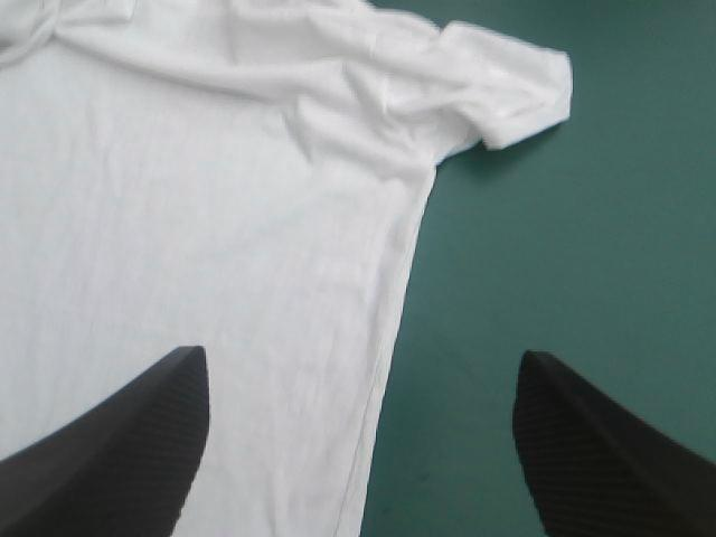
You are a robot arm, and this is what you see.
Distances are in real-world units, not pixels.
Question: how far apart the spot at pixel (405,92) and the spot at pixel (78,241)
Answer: 26.2 centimeters.

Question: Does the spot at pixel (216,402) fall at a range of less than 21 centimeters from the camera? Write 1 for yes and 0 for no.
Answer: 0

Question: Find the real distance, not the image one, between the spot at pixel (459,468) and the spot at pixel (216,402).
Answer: 16.3 centimeters.

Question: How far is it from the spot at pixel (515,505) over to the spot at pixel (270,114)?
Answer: 31.6 centimeters.

